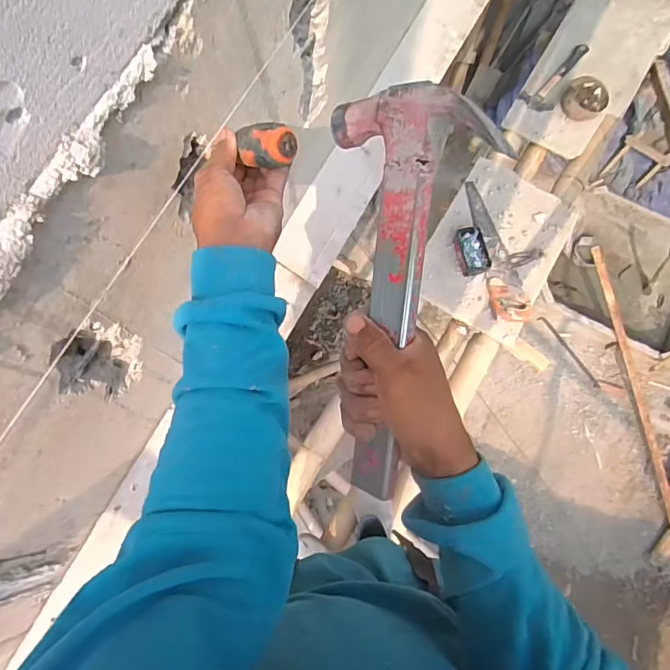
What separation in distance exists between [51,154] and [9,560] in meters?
0.420

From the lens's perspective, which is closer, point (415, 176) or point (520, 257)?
point (415, 176)

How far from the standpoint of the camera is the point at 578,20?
1.661 meters

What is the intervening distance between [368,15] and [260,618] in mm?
727

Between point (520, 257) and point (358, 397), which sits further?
point (520, 257)

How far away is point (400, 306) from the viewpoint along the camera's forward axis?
0.330 metres

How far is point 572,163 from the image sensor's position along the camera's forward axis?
156.1 cm

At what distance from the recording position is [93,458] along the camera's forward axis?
0.569 m

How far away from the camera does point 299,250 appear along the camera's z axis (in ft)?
2.520

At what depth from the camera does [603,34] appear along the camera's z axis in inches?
62.91

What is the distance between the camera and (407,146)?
312mm

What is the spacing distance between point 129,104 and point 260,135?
100mm

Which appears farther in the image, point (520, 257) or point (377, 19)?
point (520, 257)

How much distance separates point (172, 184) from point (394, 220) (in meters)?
0.246

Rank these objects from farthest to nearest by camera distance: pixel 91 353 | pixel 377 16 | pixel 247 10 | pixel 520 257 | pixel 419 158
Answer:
pixel 520 257
pixel 377 16
pixel 91 353
pixel 247 10
pixel 419 158

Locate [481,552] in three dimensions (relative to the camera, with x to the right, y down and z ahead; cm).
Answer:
(9.8, 14.4, 32.3)

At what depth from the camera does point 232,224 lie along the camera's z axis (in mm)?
365

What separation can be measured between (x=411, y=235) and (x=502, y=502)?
19.0 centimetres

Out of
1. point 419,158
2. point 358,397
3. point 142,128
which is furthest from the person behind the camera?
point 142,128

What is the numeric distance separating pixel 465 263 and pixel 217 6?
111.5cm

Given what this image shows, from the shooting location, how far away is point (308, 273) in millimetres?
776

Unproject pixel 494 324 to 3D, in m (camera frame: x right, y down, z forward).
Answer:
(0.460, -0.031, 1.401)

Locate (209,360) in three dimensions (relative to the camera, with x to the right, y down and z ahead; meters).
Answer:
(-0.087, 0.018, 0.338)
